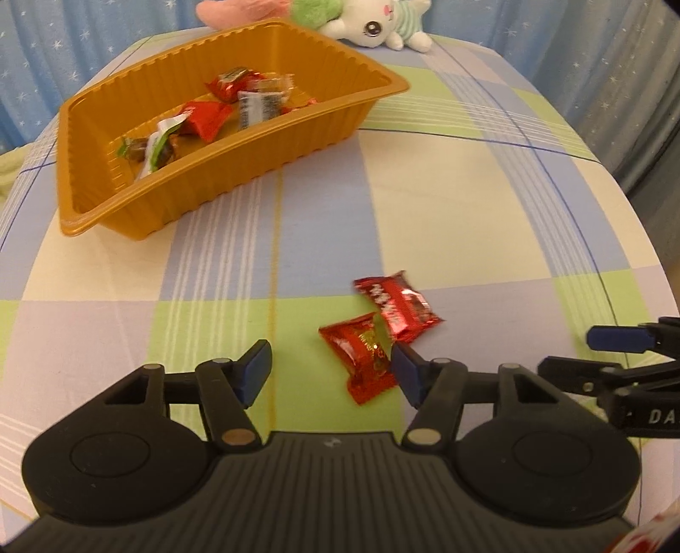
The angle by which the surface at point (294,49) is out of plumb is 12 deg.
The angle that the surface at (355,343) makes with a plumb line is 85 deg.
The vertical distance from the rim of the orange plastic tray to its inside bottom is 6.2 cm.
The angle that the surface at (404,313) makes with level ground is 7 deg.
